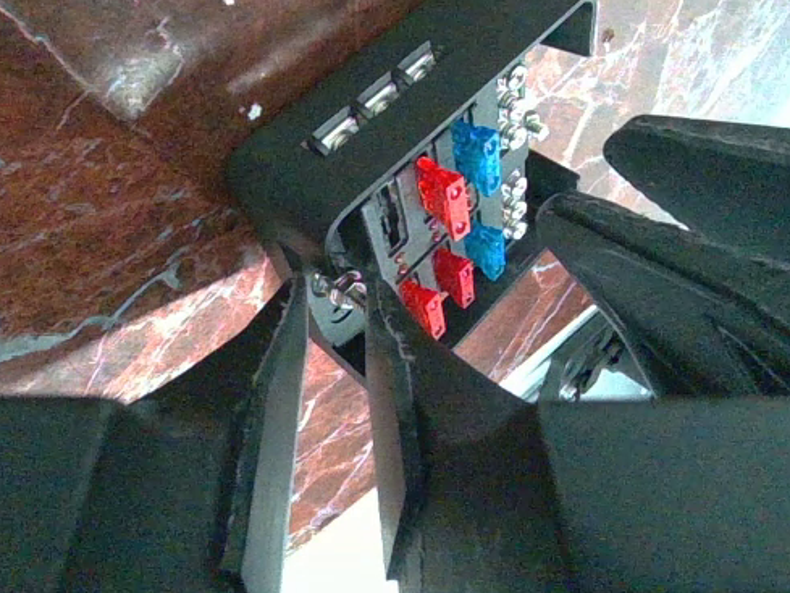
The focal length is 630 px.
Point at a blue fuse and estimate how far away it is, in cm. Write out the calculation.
Pixel: (475, 142)
Endpoints: (454, 159), (499, 157)
Size in pixels = √((499 - 454)² + (159 - 157)²) = 45 px
True size ≈ 1.0 cm
Distance from the camera = focal length · true size / size in pixels = 630 · 1.0 / 45 = 14.0 cm
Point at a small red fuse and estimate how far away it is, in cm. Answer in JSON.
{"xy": [422, 299], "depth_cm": 16.3}
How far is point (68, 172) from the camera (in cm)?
11.0
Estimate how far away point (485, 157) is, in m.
0.142
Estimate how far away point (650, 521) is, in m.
0.032
